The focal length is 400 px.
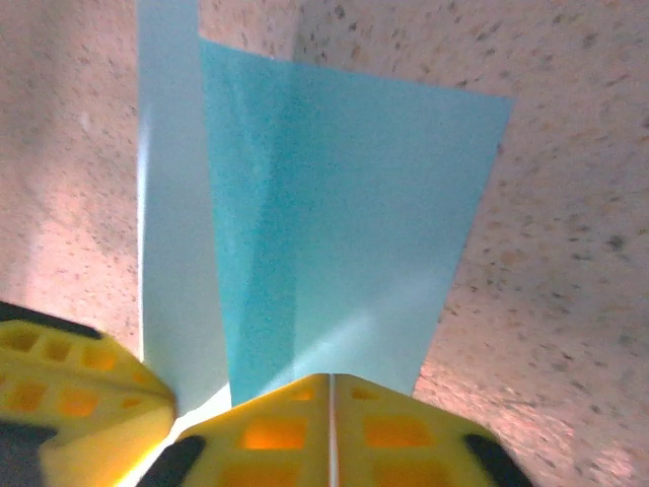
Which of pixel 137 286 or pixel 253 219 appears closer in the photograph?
pixel 253 219

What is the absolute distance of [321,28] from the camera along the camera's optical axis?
0.140 meters

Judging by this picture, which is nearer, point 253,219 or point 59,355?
point 59,355

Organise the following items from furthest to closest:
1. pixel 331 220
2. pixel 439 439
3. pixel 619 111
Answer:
pixel 331 220
pixel 619 111
pixel 439 439

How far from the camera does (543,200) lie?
111mm

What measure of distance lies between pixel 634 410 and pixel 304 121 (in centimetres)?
13.6

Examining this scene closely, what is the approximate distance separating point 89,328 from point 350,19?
0.461 ft

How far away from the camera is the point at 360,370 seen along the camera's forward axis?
14.9 centimetres

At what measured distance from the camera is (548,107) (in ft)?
0.353

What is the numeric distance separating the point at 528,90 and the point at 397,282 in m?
0.070

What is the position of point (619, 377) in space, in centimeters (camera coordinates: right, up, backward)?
(8.0, -3.5, -10.7)

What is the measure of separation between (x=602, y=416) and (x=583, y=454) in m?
0.013

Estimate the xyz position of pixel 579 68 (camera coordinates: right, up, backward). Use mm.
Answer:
(66, 47, -103)

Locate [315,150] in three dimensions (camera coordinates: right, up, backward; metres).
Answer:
(-0.004, 0.036, -0.147)

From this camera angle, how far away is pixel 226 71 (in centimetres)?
16.4

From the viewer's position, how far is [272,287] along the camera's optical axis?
0.166m

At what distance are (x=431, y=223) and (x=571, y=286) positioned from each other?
1.71 inches

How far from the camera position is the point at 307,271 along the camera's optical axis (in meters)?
0.156

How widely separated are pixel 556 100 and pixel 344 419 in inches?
3.89

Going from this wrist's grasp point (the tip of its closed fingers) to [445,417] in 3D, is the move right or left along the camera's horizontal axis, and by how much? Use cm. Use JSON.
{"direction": "right", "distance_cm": 2.0}

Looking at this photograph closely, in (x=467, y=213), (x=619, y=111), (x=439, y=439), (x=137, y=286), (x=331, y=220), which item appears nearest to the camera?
(x=439, y=439)

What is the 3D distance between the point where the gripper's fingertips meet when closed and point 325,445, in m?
0.031

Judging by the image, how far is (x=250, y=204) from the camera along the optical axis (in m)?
0.167

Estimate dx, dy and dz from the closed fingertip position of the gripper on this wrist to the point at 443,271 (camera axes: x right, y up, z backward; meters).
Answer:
(0.037, 0.027, -0.035)

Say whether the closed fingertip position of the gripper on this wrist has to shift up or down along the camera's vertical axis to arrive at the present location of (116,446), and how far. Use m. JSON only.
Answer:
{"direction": "down", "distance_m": 0.023}

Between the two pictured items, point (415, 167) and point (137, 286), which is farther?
point (137, 286)

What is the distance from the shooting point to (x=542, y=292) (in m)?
0.114
